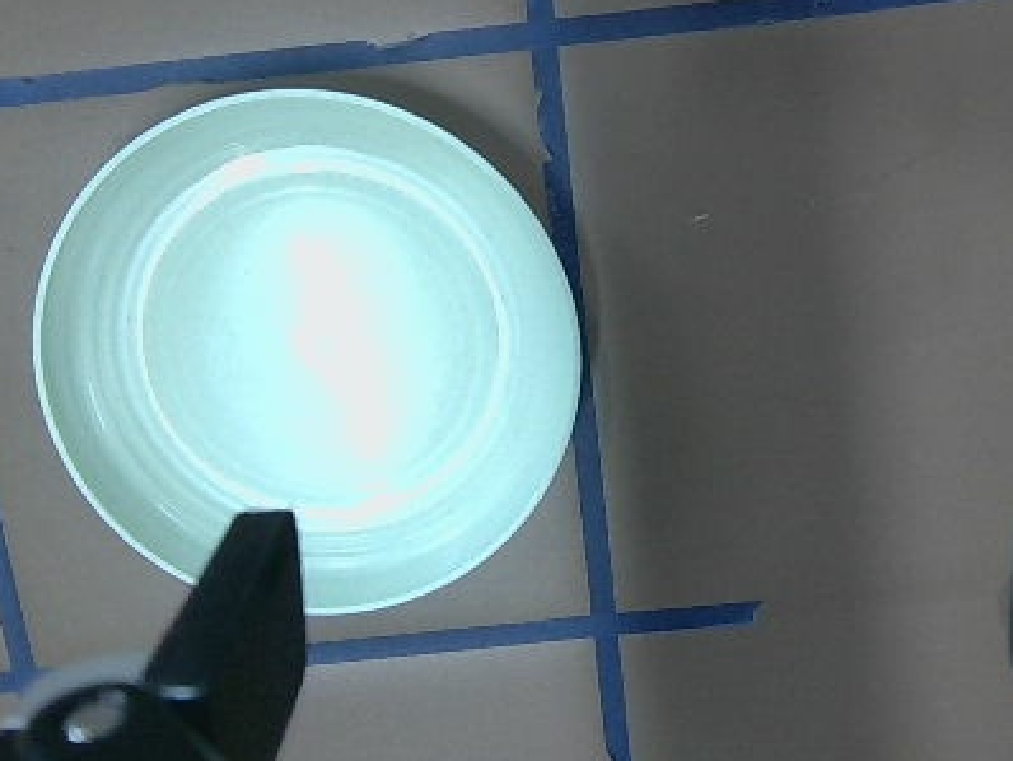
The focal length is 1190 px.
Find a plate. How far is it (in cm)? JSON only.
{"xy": [304, 306], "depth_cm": 44.4}
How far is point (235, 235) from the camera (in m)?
0.437
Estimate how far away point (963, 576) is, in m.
0.475
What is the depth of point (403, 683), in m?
0.486
